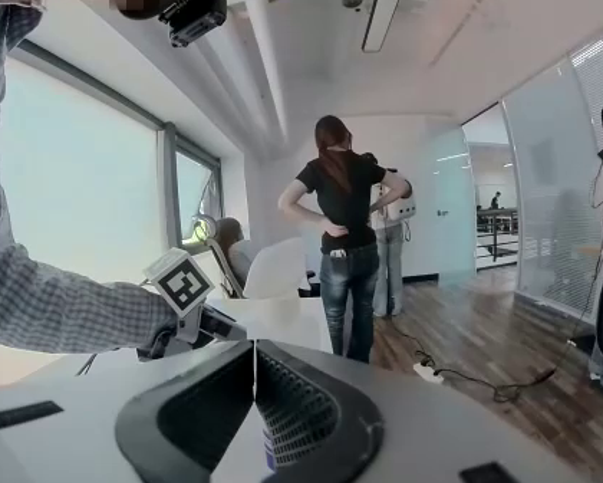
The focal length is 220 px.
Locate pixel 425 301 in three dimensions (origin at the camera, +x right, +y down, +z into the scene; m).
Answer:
(1.498, 0.699, 2.481)

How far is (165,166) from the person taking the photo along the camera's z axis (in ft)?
3.862

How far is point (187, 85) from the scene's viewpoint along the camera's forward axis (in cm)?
93.9

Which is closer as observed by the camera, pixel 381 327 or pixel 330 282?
pixel 330 282

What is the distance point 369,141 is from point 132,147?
2933mm

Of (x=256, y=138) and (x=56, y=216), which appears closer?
(x=56, y=216)

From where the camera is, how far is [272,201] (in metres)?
3.045

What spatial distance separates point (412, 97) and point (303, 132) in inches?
71.91

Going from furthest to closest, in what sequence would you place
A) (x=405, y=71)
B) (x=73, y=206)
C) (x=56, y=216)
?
(x=405, y=71) > (x=73, y=206) > (x=56, y=216)

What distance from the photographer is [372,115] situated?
2950 mm

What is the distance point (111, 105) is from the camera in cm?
74.1

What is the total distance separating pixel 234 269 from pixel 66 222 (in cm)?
94.8

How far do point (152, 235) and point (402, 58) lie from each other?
12.987 ft

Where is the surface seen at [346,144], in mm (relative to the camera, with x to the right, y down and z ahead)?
(255, -516, 1127)

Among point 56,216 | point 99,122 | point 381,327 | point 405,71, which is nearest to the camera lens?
point 56,216

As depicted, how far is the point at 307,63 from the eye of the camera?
8.274ft

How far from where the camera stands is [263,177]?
3.036 metres

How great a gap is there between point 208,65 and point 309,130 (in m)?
2.159

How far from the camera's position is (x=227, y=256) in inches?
51.37

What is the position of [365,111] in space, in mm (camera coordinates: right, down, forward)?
(998, -1888, 2953)

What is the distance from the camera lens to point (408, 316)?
215.6 centimetres

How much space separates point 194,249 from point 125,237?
58.1 centimetres

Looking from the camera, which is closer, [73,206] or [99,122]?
[73,206]
